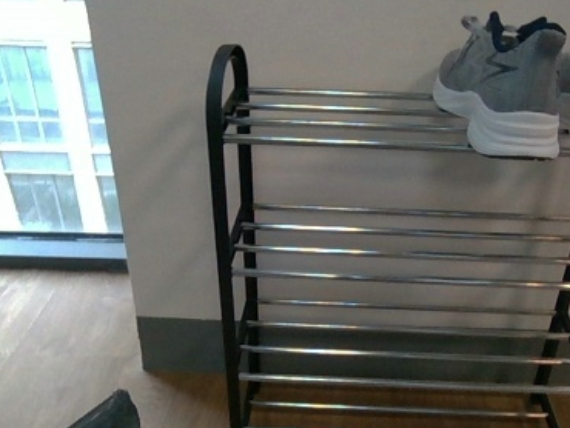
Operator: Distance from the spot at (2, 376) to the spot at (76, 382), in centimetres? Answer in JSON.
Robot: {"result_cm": 13.2}
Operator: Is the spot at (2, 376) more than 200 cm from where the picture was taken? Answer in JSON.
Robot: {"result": false}
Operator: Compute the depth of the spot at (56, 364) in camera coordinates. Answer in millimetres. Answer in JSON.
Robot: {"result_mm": 1069}
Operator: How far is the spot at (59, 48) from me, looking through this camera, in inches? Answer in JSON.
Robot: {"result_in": 51.0}
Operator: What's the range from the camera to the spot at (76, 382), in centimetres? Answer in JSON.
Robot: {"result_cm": 102.3}
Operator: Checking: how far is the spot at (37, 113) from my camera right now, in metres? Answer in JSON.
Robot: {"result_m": 1.363}
